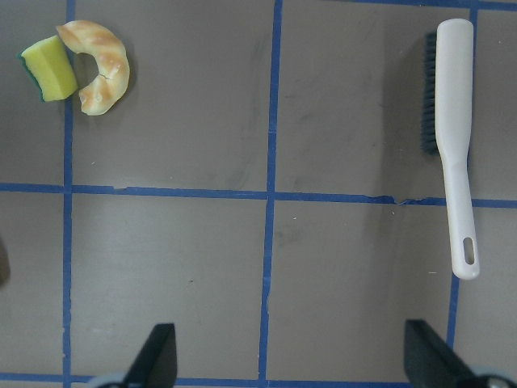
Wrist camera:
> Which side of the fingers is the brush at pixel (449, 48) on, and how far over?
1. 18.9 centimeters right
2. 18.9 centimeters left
1. 18.9 centimeters right
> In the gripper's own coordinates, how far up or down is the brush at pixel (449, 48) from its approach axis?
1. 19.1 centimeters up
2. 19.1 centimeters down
1. 19.1 centimeters up
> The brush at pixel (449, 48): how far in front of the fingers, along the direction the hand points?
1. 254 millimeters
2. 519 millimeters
1. 254 millimeters
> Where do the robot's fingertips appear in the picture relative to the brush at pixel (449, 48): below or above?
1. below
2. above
1. below
